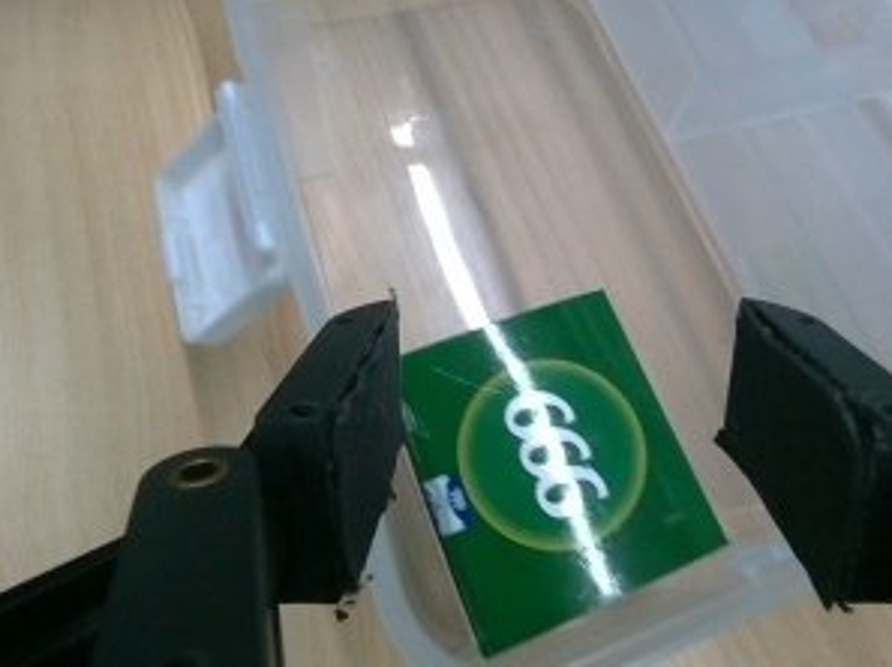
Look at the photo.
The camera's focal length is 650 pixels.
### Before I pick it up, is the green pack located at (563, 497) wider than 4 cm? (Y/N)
Y.

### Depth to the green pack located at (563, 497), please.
~18.0 cm.

